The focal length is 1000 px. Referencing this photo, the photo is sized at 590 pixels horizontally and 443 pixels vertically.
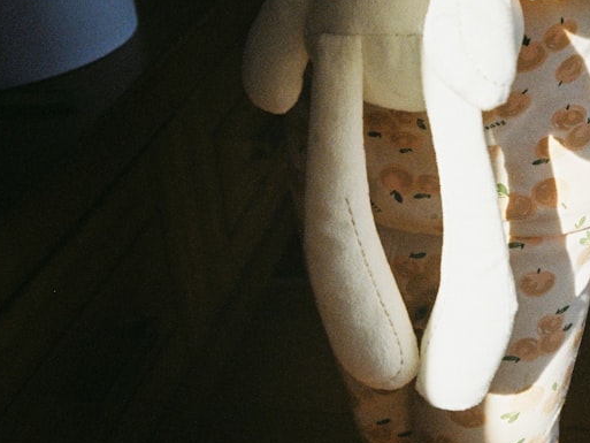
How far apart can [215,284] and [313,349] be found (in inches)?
11.7

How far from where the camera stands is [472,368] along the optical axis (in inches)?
23.5

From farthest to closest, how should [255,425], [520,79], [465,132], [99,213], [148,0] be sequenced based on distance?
[255,425]
[148,0]
[99,213]
[520,79]
[465,132]

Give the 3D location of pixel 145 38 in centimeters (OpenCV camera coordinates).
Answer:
(-13, -15, 86)

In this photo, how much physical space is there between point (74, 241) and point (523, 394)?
349 millimetres

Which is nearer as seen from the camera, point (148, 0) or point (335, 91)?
point (335, 91)

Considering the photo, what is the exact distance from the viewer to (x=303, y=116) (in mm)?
758

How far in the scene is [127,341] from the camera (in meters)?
0.83

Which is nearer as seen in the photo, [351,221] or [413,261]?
[351,221]

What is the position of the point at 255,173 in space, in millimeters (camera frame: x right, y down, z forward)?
(-44, -55, 1147)

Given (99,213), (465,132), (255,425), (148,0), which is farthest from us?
(255,425)

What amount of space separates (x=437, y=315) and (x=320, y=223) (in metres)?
0.09

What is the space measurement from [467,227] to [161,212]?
15.4 inches

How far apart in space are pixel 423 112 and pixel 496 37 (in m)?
0.16

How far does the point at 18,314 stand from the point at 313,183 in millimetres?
219

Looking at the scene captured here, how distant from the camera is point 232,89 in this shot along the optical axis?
3.45 feet

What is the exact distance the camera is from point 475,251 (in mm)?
574

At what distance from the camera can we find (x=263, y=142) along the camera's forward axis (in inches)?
45.6

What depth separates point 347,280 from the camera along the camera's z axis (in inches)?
24.1

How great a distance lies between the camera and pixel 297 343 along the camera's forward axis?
1321mm

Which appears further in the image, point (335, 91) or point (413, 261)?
point (413, 261)

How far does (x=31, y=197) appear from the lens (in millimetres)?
654

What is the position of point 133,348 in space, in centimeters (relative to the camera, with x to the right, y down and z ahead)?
(-13, 10, 83)
